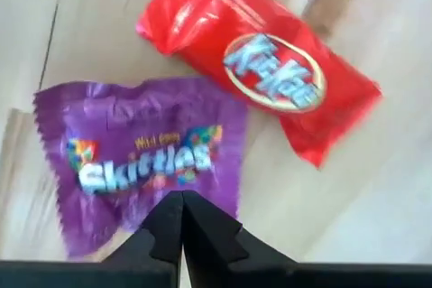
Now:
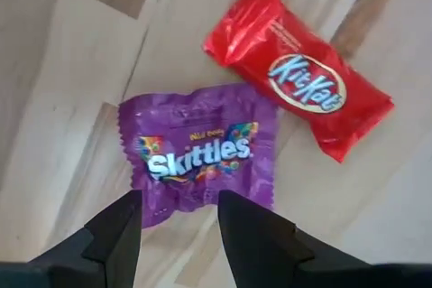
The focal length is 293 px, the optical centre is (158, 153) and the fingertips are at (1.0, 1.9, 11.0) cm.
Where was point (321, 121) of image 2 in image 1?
[293, 118]
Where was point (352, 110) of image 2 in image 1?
[331, 104]
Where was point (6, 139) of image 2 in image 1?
out of view
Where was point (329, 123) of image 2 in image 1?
[303, 120]
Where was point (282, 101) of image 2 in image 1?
[244, 96]
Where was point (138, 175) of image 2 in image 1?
[67, 190]
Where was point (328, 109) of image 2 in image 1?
[302, 104]
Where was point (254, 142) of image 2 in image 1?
[218, 149]
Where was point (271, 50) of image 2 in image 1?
[226, 29]
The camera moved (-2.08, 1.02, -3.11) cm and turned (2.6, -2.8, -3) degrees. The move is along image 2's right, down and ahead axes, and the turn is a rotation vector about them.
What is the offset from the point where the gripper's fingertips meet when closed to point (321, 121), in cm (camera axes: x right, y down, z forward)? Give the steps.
In image 1: (293, 118)
Lens distortion: small
Corrected for the turn = (293, 118) rotated by (-2.6, 2.8, 3) degrees = (312, 138)
Parallax in y = 138 − 121 = 17 px
Pixels from centre = 138 − 153 = -15 px
Depth = (focal length × move down − pixels from centre × move ahead) / parallax = (293 × 1.02 − (-15) × (-3.11)) / 17 = (298.86 − 46.65) / 17 = 252.21 / 17 = 14.8 cm
Right of the camera = (x − centre x) × depth / focal length = (321 − 158) × 14.8 / 293 = 8.2 cm
Down from the camera = (y − centre y) × depth / focal length = (121 − 153) × 14.8 / 293 = -1.6 cm
From the fingertips = (right, down, depth) − fingertips = (8.2, -1.6, 14.8) − (1.0, 1.9, 11.0) = (7.2, -3.5, 3.8) cm
Is that point where the fingertips would close? no
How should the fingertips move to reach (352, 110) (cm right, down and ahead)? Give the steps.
In image 1: (331, 104)
Lens distortion: small
Corrected for the turn = (331, 104) rotated by (-2.6, 2.8, 3) degrees = (352, 126)
Parallax in y = 126 − 110 = 16 px
Pixels from centre = 126 − 153 = -27 px
Depth = (focal length × move down − pixels from centre × move ahead) / parallax = (293 × 1.02 − (-27) × (-3.11)) / 16 = (298.86 − 83.97) / 16 = 214.89 / 16 = 13.4 cm
Right of the camera = (x − centre x) × depth / focal length = (352 − 158) × 13.4 / 293 = 8.9 cm
Down from the camera = (y − centre y) × depth / focal length = (110 − 153) × 13.4 / 293 = -2.0 cm
From the fingertips = (right, down, depth) − fingertips = (8.9, -2.0, 13.4) − (1.0, 1.9, 11.0) = (7.9, -3.9, 2.4) cm
Is that point where the fingertips would close? no
